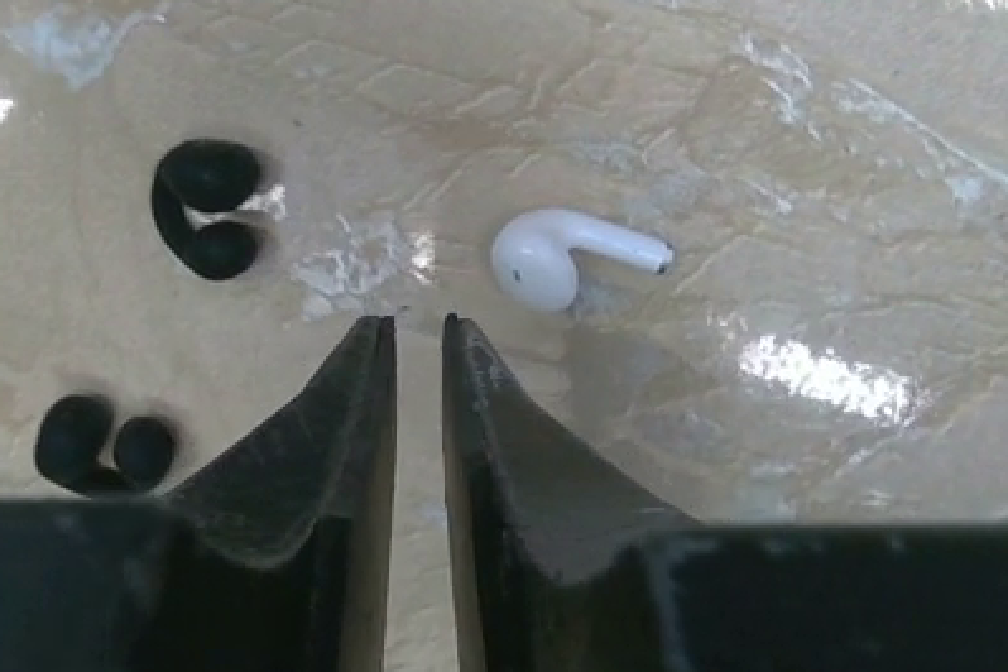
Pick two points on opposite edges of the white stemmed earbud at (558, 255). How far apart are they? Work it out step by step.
True size ≈ 2.5 cm
Edge pixels: (498, 279), (628, 229)
Size in pixels = √((628 - 498)² + (279 - 229)²) = 139 px
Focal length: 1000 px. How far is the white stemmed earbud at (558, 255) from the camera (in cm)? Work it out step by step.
Depth = focal length × true size / size in pixels = 1000 × 2.5 / 139 = 18.0 cm
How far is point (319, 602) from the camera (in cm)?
6.5
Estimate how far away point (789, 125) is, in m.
0.173
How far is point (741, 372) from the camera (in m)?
0.183
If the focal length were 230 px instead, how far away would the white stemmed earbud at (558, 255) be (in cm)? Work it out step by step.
Depth = focal length × true size / size in pixels = 230 × 2.5 / 139 = 4.1 cm
